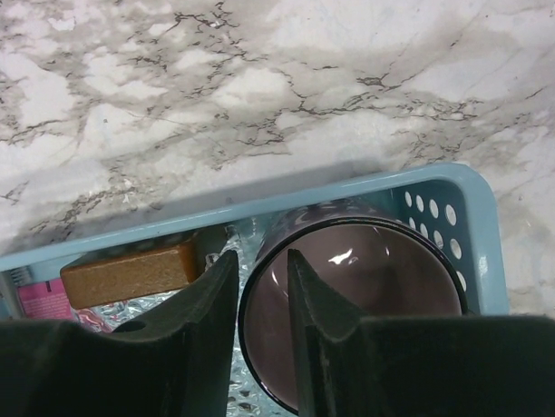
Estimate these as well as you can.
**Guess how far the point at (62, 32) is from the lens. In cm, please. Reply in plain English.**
The point at (62, 32) appears at a camera distance of 20.7cm.

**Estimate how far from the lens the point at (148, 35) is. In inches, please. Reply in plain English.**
The point at (148, 35) sits 8.1in from the camera.

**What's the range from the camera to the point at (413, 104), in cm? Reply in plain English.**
The point at (413, 104) sits 20.5cm from the camera.

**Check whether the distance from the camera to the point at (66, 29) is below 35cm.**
yes

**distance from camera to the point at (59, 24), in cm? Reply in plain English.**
The point at (59, 24) is at a depth of 20.7cm.

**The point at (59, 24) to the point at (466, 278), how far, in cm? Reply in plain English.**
Straight-line distance, the point at (59, 24) to the point at (466, 278): 25.4cm.

